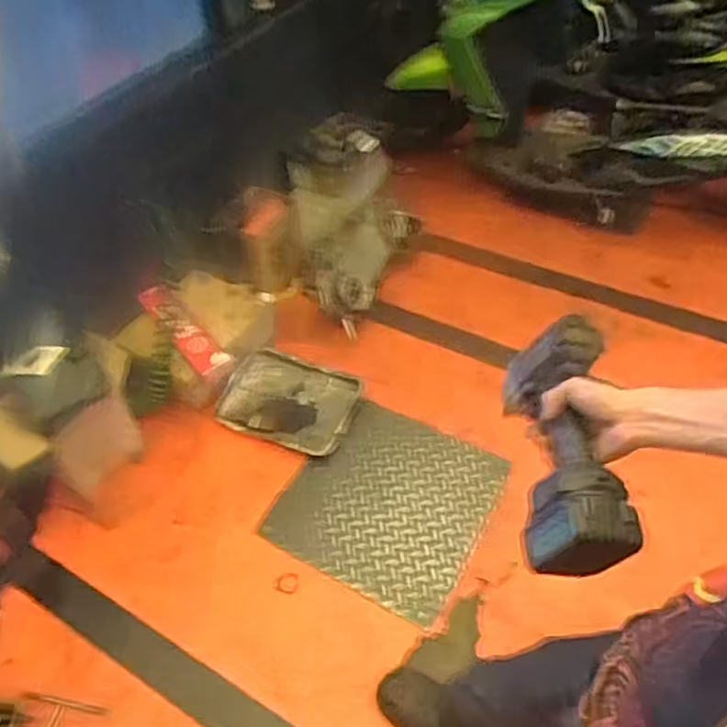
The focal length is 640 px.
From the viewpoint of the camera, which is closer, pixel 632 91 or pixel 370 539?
pixel 370 539

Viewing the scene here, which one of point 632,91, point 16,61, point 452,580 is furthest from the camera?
point 632,91

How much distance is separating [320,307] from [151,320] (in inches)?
20.75

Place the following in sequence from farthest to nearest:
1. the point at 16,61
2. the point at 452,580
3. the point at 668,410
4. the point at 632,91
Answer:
the point at 632,91, the point at 452,580, the point at 16,61, the point at 668,410

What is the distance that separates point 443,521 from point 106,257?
120.8 centimetres

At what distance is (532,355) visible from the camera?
722 millimetres

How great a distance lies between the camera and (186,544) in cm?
157.6

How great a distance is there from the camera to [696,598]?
539 mm

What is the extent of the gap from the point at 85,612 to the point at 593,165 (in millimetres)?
2022

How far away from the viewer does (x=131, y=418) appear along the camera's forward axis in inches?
67.45

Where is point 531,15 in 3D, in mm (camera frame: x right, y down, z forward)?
(549, -1136, 2077)

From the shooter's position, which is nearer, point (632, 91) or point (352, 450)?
point (352, 450)

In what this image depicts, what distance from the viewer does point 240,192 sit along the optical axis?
6.543 ft

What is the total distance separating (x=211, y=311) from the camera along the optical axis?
1988 millimetres

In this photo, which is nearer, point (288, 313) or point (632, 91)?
point (288, 313)

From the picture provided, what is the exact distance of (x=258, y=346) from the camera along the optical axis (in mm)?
1880

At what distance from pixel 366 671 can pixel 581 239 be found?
1.529 meters

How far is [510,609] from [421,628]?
20.5 cm

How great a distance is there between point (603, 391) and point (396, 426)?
115.7 cm

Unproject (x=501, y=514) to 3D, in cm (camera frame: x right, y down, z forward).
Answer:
(34.3, 37.5, 158.3)

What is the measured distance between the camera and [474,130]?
2.535 metres

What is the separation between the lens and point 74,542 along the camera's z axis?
1.612 metres

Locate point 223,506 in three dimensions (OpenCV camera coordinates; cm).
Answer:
(-36.1, 36.8, 164.1)
